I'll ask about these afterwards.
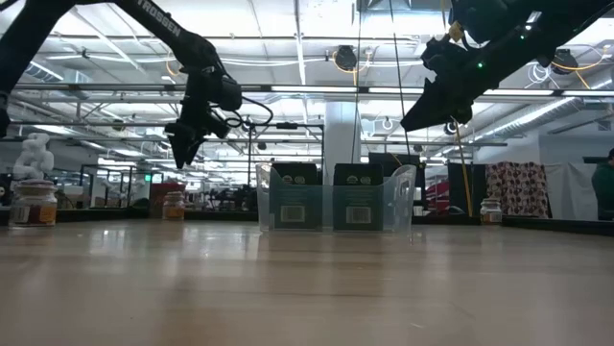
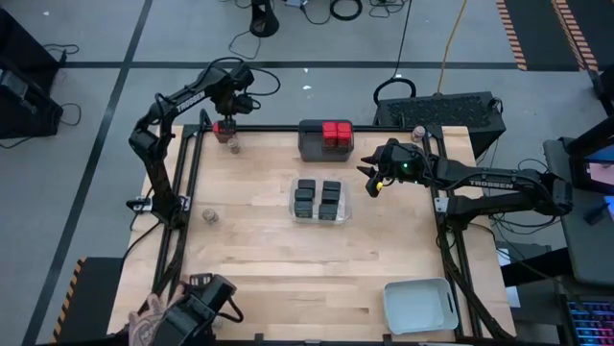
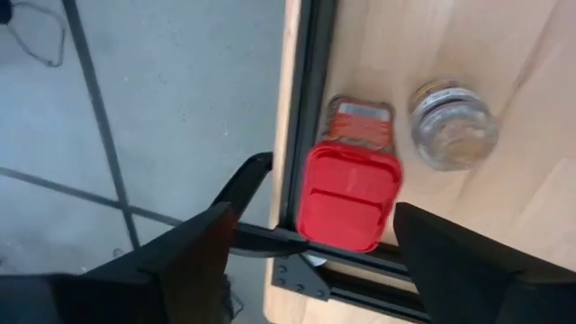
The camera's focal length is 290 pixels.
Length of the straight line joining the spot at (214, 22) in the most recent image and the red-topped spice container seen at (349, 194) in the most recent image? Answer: 111.7 cm
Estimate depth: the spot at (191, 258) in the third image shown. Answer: 6.8 cm
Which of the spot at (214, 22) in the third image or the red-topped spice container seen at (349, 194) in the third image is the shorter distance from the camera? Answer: the red-topped spice container seen at (349, 194) in the third image
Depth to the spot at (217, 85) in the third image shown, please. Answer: 120.4 cm
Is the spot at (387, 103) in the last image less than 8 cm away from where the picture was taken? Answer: no
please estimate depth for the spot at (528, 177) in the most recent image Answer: 19.6 cm
